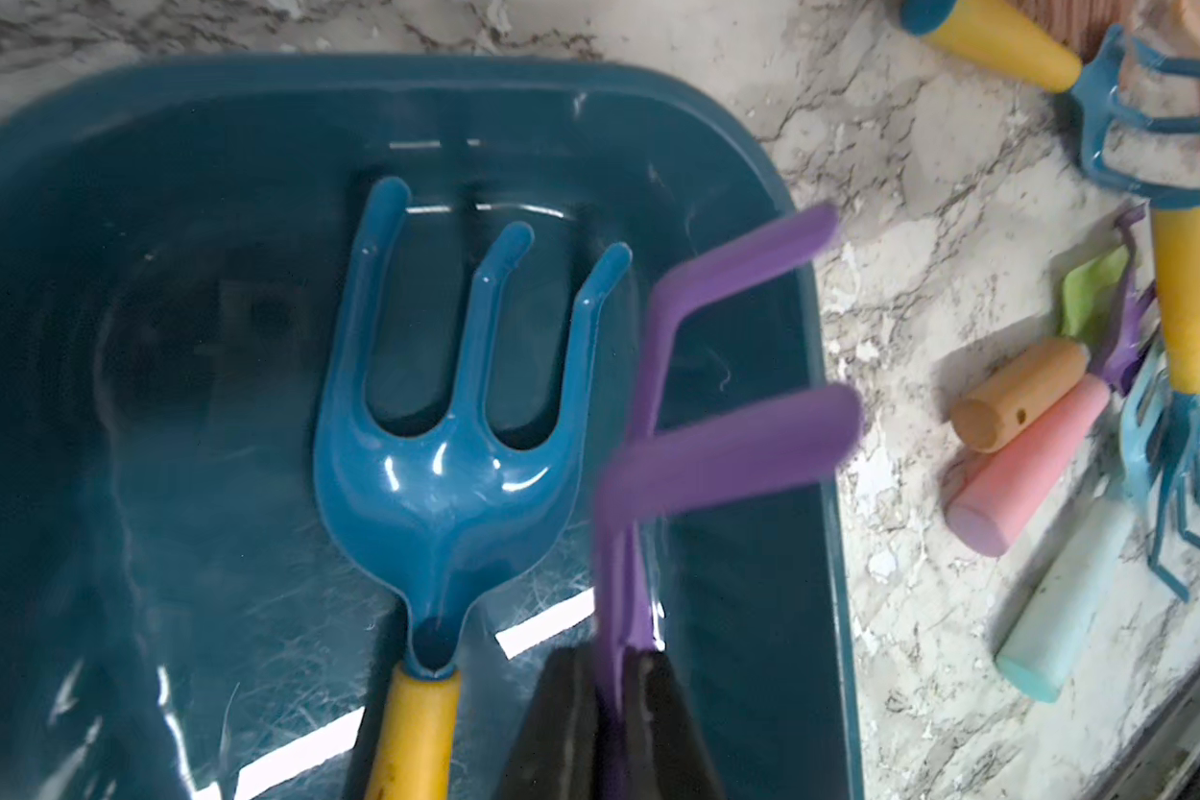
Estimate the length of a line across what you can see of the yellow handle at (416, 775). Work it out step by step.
Real size ≈ 1.9 cm
Endpoints: (370, 770), (447, 779)
Apparent size = sqrt((447 - 370)^2 + (779 - 770)^2) = 78 px
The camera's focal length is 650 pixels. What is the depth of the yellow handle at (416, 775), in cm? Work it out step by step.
Depth = focal length * real size / apparent size = 650 * 1.9 / 78 = 15.8 cm
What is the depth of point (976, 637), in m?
0.299
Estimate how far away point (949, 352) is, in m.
0.285
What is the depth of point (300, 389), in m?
0.159
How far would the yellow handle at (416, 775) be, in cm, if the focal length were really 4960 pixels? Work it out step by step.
Depth = focal length * real size / apparent size = 4960 * 1.9 / 78 = 120.8 cm
